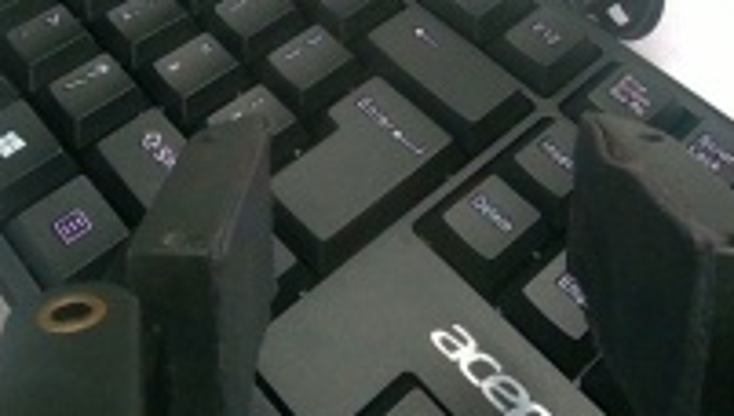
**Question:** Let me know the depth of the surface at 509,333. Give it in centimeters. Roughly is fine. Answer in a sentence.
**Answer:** In this image, the depth of the surface at 509,333 is roughly 14 cm.

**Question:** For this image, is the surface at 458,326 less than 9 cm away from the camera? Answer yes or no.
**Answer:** No.

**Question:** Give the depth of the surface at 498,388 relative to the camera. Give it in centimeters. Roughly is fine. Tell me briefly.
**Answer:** The surface at 498,388 sits 13 cm from the camera.

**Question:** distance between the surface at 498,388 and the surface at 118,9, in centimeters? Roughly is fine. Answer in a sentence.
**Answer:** In the real scene, the surface at 498,388 and the surface at 118,9 are separated by 11 cm, point to point.

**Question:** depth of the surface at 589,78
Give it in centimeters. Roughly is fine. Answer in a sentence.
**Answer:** In camera coordinates, the surface at 589,78 has a depth of 16 cm.

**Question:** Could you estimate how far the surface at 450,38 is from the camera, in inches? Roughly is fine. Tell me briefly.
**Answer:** The surface at 450,38 is at a depth of 6 in.

